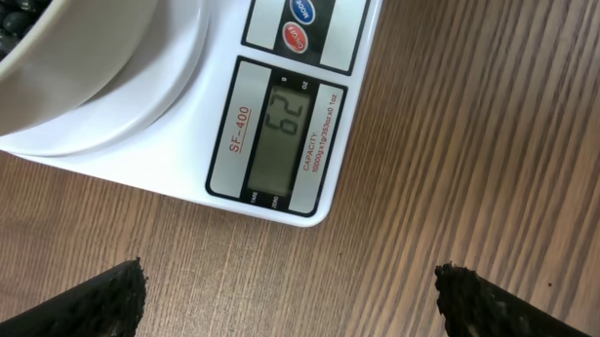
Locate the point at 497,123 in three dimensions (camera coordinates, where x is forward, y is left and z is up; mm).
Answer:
(172, -108, 25)

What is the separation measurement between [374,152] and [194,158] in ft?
0.306

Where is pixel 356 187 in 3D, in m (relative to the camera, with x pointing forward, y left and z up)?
(0.174, -0.031, -0.010)

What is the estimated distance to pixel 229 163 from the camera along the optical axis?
152mm

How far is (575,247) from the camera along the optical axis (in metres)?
0.176

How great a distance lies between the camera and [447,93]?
172 millimetres

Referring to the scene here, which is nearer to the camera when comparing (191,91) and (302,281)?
(191,91)

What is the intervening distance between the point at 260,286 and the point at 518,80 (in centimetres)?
18.2

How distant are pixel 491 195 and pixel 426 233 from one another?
0.041 meters

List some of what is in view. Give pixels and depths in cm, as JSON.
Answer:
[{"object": "wooden table", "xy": [494, 138], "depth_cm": 17.3}]

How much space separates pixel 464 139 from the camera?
17.3 centimetres

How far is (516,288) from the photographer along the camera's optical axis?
0.177 m

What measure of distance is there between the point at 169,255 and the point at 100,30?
0.126 meters

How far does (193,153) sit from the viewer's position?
150mm

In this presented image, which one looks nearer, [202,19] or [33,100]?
[33,100]

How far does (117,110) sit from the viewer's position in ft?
0.453

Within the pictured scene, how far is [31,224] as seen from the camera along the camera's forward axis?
0.174 meters

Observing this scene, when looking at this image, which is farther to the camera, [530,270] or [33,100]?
[530,270]
